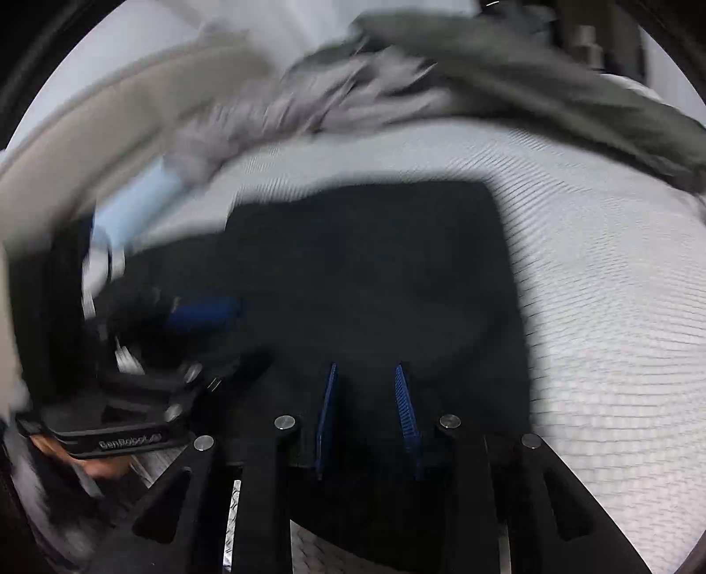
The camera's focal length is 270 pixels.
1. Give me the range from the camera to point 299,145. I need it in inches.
23.3
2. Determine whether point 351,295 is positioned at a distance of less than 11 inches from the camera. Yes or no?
Yes
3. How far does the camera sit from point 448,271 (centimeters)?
15.3
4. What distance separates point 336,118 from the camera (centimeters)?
54.4
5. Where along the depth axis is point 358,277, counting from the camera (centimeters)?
15.7
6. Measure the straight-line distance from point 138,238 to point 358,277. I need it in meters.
0.781
